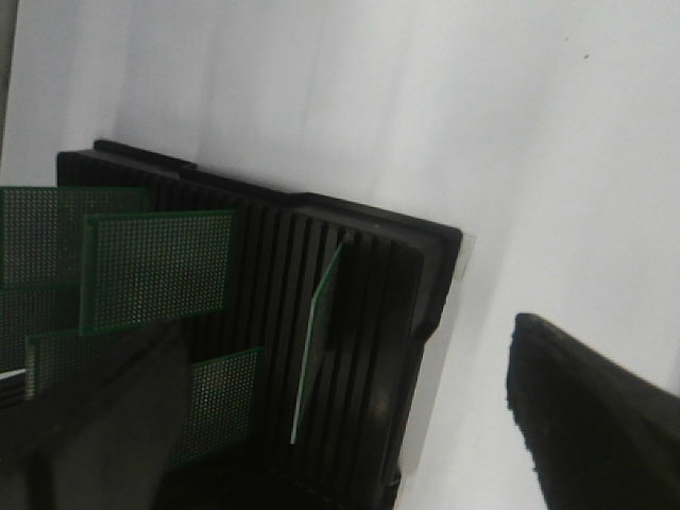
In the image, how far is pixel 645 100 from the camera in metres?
0.221

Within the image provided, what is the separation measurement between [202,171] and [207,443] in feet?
0.508

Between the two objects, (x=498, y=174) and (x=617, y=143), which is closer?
(x=617, y=143)

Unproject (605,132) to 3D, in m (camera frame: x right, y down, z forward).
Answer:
(0.114, -0.044, 0.228)

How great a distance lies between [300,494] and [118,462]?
0.718 ft

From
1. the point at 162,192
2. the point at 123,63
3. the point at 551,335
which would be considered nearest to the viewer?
the point at 551,335

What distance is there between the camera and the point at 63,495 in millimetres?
69

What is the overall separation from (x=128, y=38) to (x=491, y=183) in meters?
0.248

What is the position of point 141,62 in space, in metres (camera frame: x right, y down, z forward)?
(-0.126, -0.109, 0.335)

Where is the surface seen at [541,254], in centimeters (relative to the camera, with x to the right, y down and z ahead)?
(9.2, 1.0, 24.2)

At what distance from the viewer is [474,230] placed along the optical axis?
0.254 metres

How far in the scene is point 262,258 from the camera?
267mm

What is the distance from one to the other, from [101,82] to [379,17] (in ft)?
0.645

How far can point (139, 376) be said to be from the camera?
0.304ft

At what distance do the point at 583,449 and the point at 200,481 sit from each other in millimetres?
239

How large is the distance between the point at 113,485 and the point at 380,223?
19.3 cm

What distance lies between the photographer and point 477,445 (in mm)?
261

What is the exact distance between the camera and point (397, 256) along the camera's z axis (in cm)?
23.6

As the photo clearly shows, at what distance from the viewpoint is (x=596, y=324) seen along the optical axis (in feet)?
0.768

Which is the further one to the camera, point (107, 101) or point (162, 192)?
point (107, 101)

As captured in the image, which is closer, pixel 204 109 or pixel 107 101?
pixel 204 109

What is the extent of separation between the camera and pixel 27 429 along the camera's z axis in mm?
71

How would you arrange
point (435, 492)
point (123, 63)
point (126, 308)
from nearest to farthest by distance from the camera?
point (126, 308), point (435, 492), point (123, 63)
